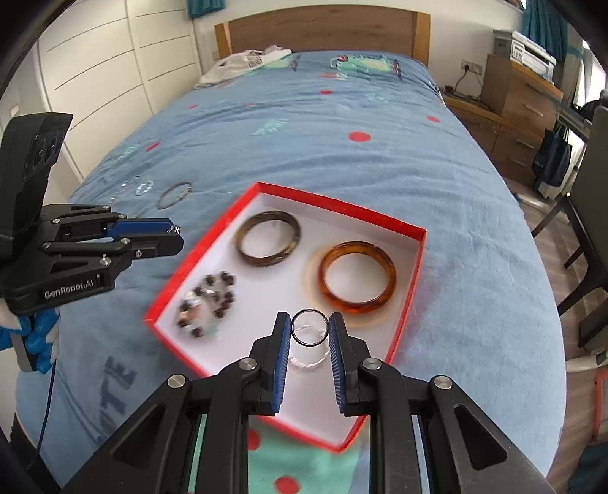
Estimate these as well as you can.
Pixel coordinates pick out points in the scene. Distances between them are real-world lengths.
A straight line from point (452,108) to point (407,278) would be 1.416 meters long.
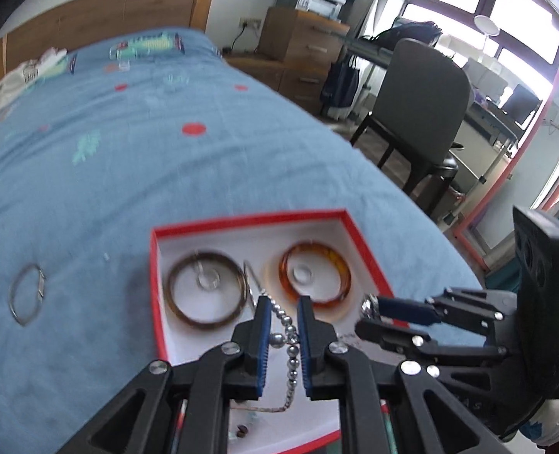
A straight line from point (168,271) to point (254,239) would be 0.092 meters long.
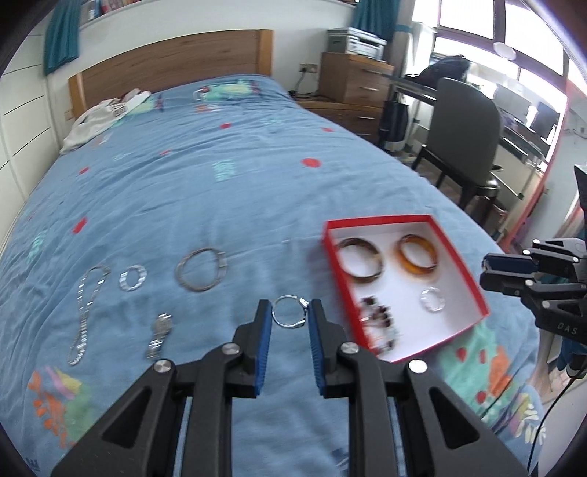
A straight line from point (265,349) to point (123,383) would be 0.229 meters long.
